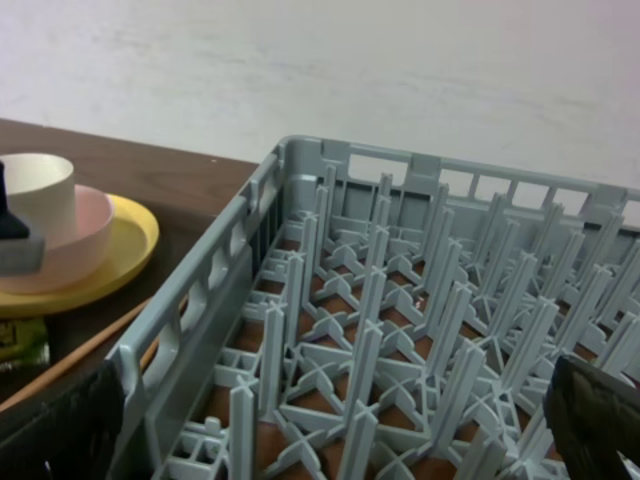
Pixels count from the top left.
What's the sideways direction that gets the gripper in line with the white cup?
left
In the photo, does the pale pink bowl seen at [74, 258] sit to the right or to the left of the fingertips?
left
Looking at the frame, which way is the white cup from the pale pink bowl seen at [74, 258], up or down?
up
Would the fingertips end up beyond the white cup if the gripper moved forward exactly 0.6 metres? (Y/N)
Y
